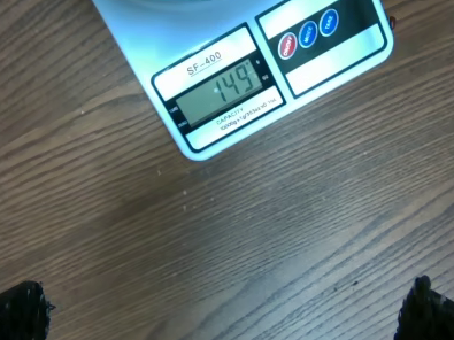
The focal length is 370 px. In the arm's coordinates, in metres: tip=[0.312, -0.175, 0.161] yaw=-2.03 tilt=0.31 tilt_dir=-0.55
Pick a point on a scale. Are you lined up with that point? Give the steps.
Scale: at (237, 55)
Spot straight below the gripper: (222, 185)
Gap right in the picture ≈ 0.008 m
Gap up in the picture ≈ 0.084 m
Picture right, in the arm's axes = (cos(yaw), sin(yaw)) = (cos(-2.03), sin(-2.03)) = (-0.443, -0.896)
Picture up, in the arm's axes = (-sin(yaw), cos(yaw)) = (0.896, -0.443)
Move = gap right × picture right + gap up × picture up = 0.008 × (-0.443, -0.896) + 0.084 × (0.896, -0.443) = (0.072, -0.044) m
Target = tip + move = (0.312, -0.175) + (0.072, -0.044) = (0.384, -0.219) m
Length of the move = √(0.072² + (-0.044)²) = 0.084 m
Lined up (within 0.02 m)? 0.084 ≥ 0.02, so no
